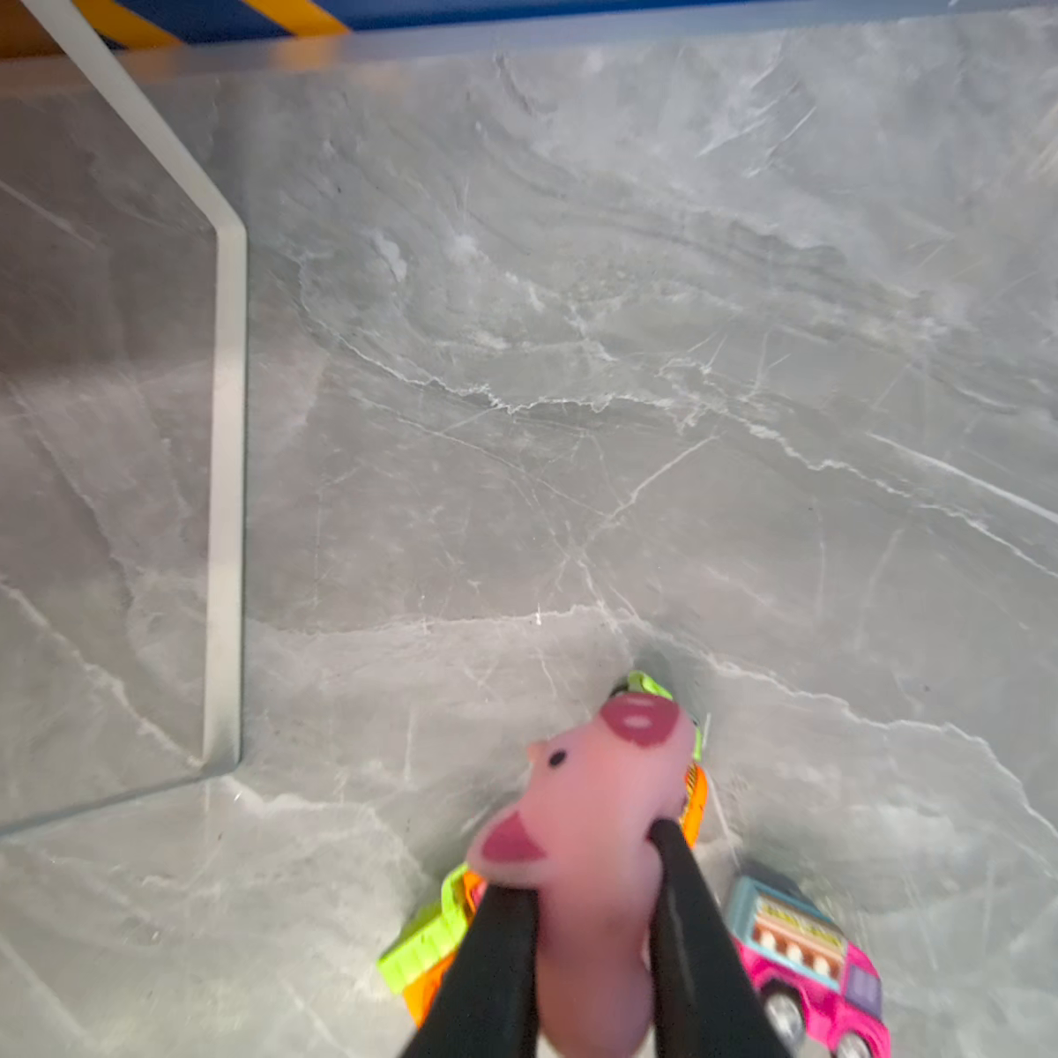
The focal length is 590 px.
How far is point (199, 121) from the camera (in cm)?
26.7
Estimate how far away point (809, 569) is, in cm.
22.6
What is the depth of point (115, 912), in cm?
19.3
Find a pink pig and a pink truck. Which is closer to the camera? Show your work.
Pink pig: at (565, 843), depth ~ 7.8 cm
Pink truck: at (812, 972), depth ~ 17.1 cm
Depths: 7.8 < 17.1
Answer: pink pig
